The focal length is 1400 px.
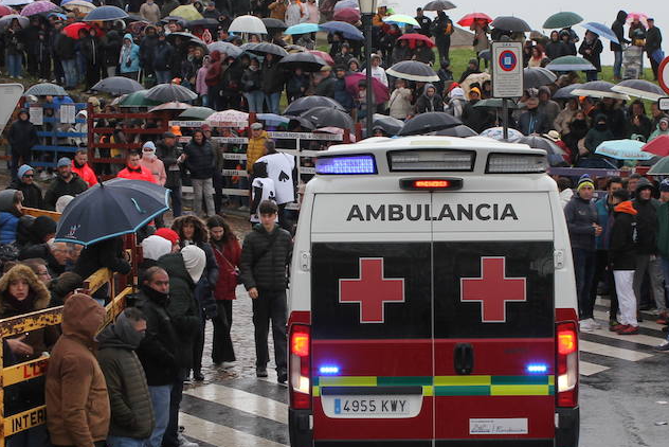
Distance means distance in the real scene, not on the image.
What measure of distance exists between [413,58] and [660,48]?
6608mm

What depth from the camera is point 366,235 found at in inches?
381

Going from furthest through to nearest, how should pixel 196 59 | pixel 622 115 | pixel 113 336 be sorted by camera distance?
pixel 196 59, pixel 622 115, pixel 113 336

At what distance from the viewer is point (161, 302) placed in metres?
10.6

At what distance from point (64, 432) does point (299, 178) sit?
1749 cm

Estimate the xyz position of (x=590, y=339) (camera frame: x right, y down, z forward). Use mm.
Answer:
(3197, 1447, 17479)

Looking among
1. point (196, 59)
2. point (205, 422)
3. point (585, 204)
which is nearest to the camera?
point (205, 422)

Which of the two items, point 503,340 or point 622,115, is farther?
point 622,115

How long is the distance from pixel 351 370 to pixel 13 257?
4279 millimetres

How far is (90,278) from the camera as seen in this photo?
1170 cm

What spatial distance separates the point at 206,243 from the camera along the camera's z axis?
48.4 feet

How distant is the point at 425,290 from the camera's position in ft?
31.7

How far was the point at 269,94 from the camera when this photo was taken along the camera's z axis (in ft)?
96.4

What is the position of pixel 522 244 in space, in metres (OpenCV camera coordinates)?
(1.30, 0.14, 9.62)

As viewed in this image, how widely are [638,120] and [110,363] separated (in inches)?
698

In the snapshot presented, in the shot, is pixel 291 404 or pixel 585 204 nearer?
pixel 291 404

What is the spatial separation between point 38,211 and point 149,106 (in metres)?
10.4

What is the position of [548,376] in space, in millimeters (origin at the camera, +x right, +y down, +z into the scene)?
(1480, 1054, 9659)

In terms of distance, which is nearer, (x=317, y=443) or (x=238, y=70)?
(x=317, y=443)

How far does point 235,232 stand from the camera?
81.2 ft

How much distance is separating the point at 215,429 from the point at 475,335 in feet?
13.8

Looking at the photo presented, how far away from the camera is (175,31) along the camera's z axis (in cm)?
3331

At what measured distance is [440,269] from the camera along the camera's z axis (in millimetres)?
9650
